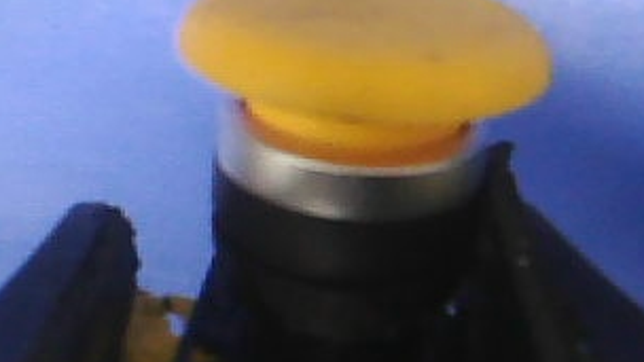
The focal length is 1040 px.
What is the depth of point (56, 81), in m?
0.170
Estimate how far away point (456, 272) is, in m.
0.112
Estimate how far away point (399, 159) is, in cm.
10.6
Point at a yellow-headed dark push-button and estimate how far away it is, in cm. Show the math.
Position in the image: (352, 66)
Edge pixels: (180, 46), (544, 87)
Size in pixels = sqrt((544 - 180)^2 + (87 - 46)^2) = 366 px
Real size: about 3.9 cm
Distance = focal length * real size / size in pixels = 1040 * 3.9 / 366 = 11.1 cm
